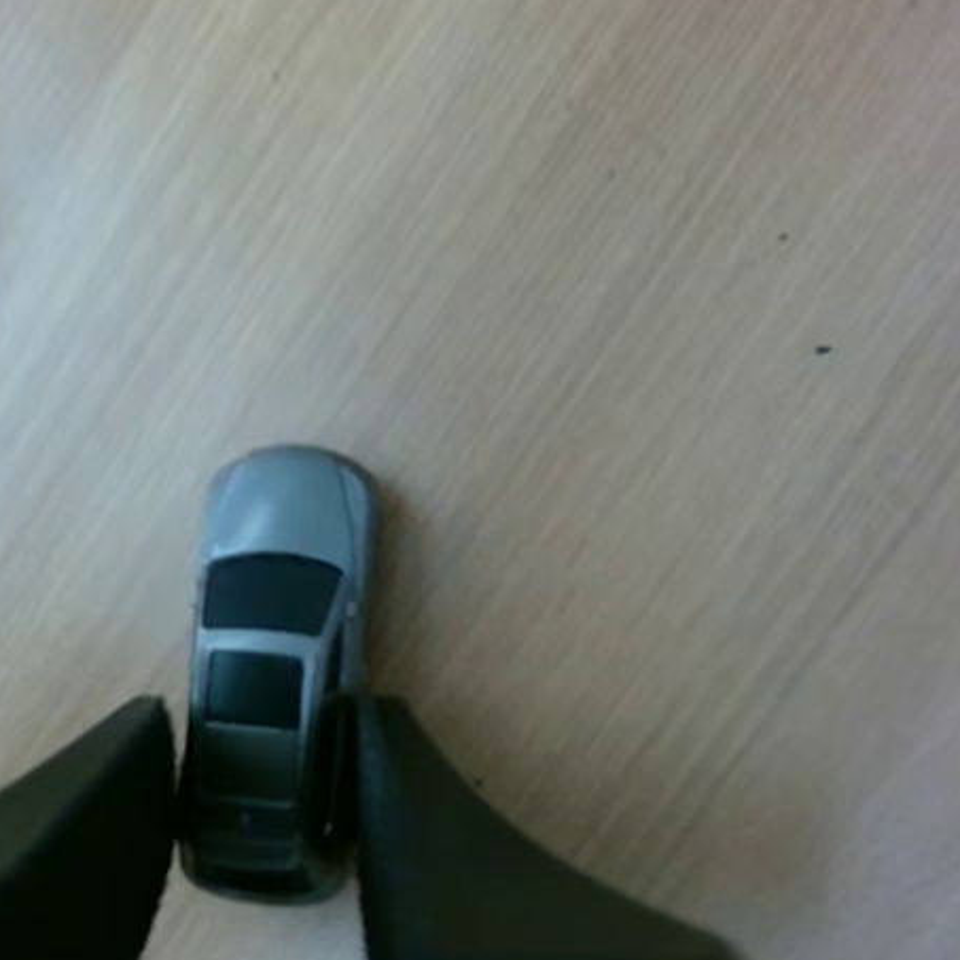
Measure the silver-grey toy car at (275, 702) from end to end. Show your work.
Actual span ~ 6.2 cm
Endpoints: (259, 897), (297, 447)
Span in the image = sqrt((297 - 259)**2 + (897 - 447)**2) = 452 px
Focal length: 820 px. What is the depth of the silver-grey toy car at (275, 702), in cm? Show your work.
Distance = focal length * actual span / span in the image = 820 * 6.2 / 452 = 11.2 cm
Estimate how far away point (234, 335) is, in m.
0.144
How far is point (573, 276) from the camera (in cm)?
12.9
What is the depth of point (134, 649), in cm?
14.1
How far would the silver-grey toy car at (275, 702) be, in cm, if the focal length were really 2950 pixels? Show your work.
Distance = focal length * actual span / span in the image = 2950 * 6.2 / 452 = 40.5 cm
